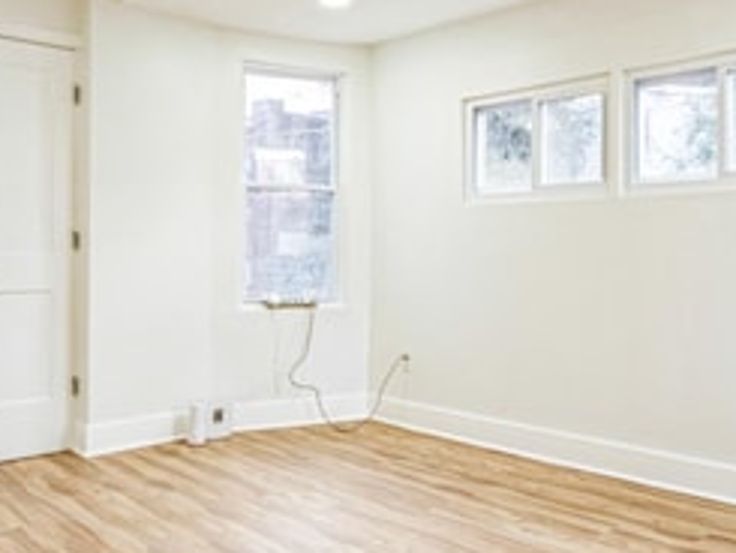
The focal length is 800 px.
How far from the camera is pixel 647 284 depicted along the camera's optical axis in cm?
379

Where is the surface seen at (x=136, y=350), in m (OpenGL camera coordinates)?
(-1.27, -0.39, -4.39)

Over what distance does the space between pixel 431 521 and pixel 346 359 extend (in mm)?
1953

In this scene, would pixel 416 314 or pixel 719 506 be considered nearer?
pixel 719 506

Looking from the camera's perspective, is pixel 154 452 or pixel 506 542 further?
pixel 154 452

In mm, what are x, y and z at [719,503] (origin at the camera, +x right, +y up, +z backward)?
(1503, -956, -3500)

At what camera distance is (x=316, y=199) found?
506cm

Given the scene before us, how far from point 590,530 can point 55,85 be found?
334cm

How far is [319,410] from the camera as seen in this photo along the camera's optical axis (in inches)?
198

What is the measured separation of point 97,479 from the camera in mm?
3799

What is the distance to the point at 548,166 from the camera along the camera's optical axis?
169 inches

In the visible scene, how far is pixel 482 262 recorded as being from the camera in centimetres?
455

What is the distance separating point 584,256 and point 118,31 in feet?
8.98

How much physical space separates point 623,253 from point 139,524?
249 cm

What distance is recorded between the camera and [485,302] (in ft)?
14.9

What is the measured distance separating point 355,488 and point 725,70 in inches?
98.6

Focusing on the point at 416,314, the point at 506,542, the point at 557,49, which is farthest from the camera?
the point at 416,314

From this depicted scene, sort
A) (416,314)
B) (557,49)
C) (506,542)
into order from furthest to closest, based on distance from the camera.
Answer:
(416,314) > (557,49) > (506,542)

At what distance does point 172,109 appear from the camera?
4457 mm

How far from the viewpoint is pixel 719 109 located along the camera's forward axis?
3.53 metres

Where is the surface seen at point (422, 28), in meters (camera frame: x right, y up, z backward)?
(0.33, 1.51, -4.74)

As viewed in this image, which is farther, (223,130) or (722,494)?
(223,130)

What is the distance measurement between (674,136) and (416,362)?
2.05 m
